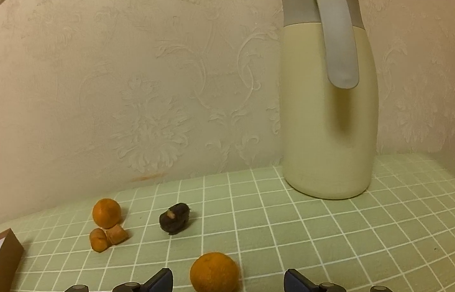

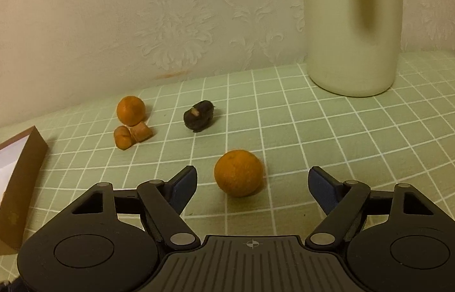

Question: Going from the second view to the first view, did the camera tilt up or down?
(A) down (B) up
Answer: (B) up

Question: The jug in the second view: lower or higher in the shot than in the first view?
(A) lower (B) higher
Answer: (B) higher

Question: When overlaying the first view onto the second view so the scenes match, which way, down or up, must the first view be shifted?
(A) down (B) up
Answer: (B) up

